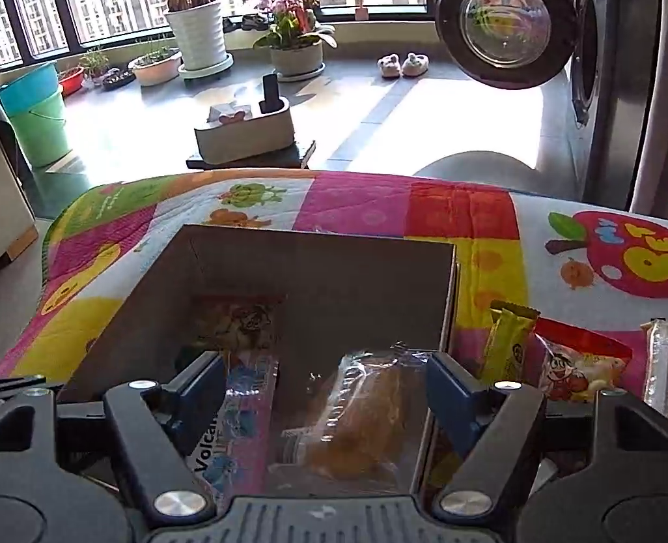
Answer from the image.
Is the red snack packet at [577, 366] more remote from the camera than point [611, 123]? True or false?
false
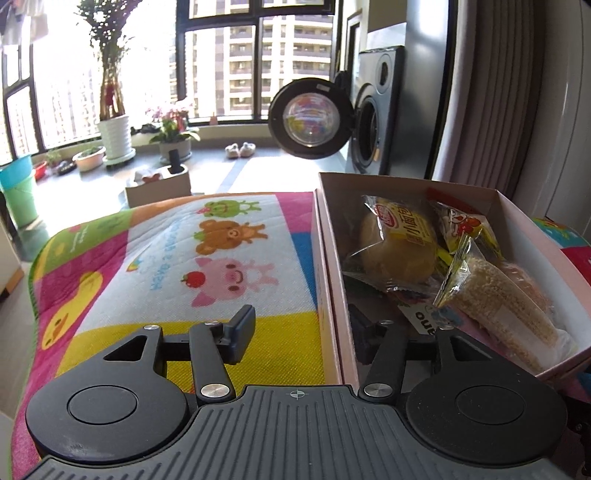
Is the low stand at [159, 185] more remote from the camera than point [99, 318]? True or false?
true
